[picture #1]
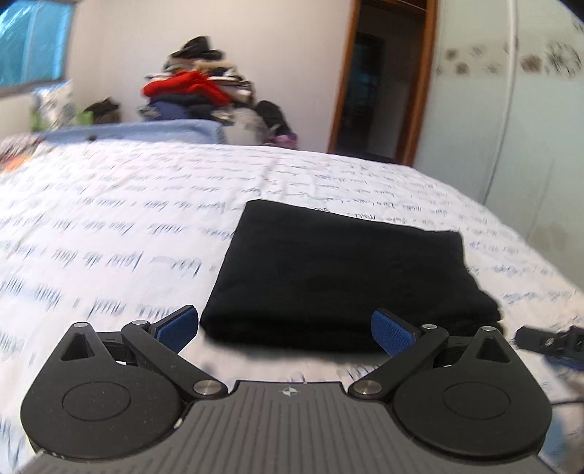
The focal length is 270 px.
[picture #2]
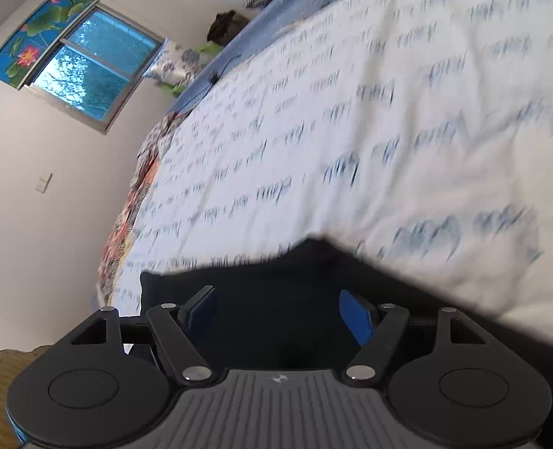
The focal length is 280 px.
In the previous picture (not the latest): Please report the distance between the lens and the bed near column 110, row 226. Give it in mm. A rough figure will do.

276 millimetres.

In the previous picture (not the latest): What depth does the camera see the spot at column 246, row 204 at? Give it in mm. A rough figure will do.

353 millimetres.

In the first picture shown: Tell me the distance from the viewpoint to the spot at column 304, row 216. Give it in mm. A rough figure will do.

333 millimetres.

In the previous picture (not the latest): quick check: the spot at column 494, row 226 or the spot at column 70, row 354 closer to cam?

The spot at column 70, row 354.

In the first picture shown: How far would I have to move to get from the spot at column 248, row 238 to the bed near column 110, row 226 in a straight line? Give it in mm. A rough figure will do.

174 millimetres.

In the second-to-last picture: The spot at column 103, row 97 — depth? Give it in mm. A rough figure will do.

2071 millimetres.

